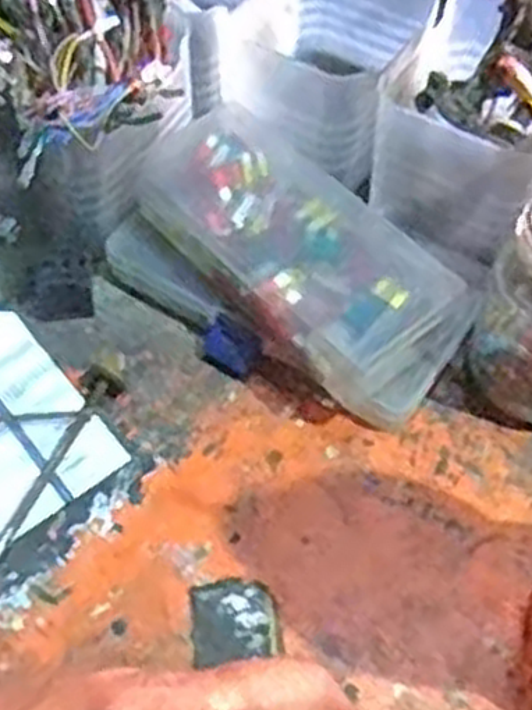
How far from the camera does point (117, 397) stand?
0.470 meters

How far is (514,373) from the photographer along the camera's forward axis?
453 millimetres

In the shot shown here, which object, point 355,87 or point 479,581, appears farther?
point 355,87

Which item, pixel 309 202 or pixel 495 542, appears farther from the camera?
pixel 309 202

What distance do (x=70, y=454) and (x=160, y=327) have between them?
0.085 metres

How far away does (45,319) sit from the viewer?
498 mm

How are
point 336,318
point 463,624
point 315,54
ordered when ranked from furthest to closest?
point 315,54 > point 336,318 > point 463,624

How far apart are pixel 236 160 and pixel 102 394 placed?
137 millimetres

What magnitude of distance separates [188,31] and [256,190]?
0.086 m

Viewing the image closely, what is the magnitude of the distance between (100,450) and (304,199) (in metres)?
0.154

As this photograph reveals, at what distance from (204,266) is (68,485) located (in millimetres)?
121

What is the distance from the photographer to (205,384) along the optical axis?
1.580 ft

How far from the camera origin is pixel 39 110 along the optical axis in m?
0.434

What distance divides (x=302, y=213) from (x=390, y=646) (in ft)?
0.643

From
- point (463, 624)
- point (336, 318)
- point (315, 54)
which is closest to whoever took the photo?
point (463, 624)

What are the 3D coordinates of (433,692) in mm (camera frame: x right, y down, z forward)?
(62, 127, 408)

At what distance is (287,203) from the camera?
490 mm

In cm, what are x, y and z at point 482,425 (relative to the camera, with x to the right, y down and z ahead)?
(9.7, 3.0, 47.4)

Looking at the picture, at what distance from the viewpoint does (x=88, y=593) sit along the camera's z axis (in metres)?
0.424

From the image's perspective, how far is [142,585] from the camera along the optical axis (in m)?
0.426

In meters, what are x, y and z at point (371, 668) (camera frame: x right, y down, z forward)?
(0.039, 0.120, 0.410)

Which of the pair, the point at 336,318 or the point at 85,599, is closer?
the point at 85,599

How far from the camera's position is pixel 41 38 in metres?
0.448
